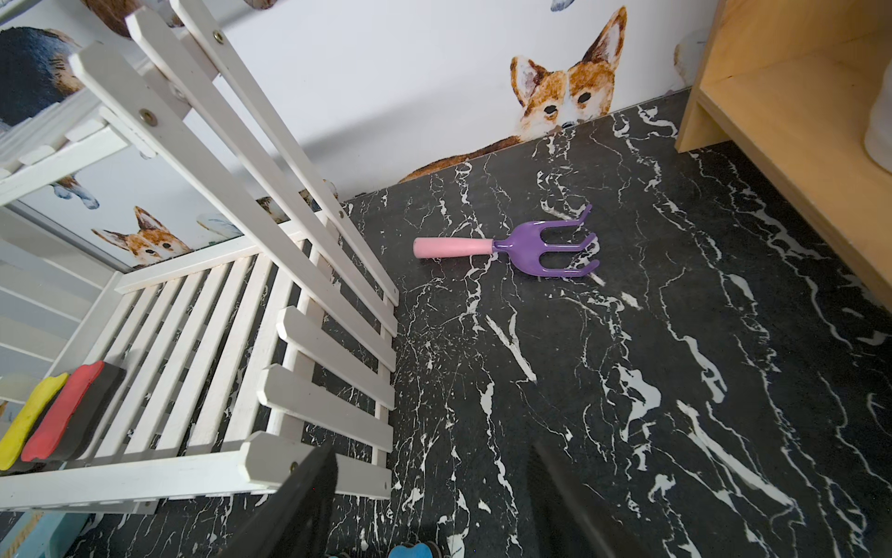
**Is 0.2 meters more than the distance from the fingertips to the purple-and-pink toy fork?**
No

